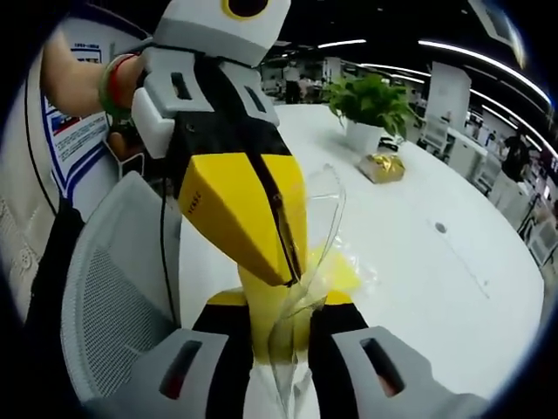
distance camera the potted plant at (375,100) 49.7 cm
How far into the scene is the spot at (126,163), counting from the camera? 127.6 cm
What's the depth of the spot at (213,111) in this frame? 6.3 cm
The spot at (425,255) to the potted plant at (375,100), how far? 51.2 cm
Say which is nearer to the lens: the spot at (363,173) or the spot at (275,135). the spot at (275,135)
